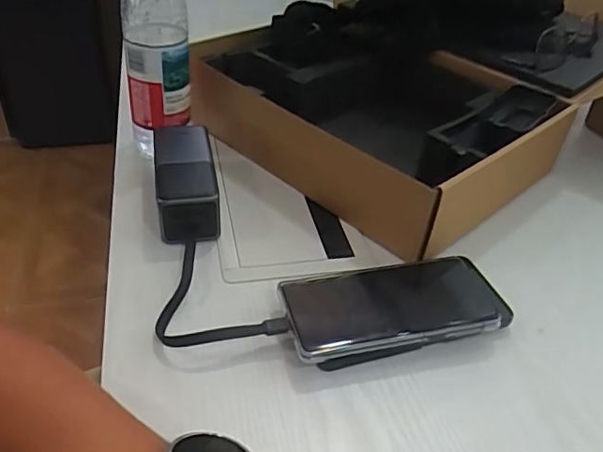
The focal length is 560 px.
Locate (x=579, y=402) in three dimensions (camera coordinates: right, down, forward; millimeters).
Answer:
(197, 126, 398)

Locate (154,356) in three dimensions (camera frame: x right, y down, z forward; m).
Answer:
(-0.103, 0.092, 0.387)

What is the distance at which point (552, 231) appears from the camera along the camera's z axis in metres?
0.55

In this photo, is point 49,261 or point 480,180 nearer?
point 480,180

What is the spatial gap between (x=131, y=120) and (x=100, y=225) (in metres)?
1.01

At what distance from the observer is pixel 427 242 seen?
47.5 cm

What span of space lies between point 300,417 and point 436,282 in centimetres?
15.7

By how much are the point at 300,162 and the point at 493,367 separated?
0.28 metres

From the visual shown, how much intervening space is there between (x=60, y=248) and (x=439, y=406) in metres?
1.28

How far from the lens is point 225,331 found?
0.39m

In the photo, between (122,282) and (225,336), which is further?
(122,282)

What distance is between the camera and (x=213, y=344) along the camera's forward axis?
397 mm

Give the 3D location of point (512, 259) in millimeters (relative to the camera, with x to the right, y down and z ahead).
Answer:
(191, 30, 506)

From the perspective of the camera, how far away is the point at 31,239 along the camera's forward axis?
1.46m

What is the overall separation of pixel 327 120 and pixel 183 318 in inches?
13.39

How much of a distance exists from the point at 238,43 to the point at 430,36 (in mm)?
247

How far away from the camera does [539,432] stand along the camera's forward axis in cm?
37.4

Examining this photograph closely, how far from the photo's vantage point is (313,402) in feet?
1.24

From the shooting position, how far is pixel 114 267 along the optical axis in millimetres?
442

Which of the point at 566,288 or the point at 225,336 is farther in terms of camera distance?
the point at 566,288

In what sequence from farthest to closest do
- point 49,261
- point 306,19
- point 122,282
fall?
1. point 49,261
2. point 306,19
3. point 122,282

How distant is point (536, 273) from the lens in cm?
49.4

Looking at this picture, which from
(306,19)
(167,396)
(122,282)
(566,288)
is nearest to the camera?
(167,396)
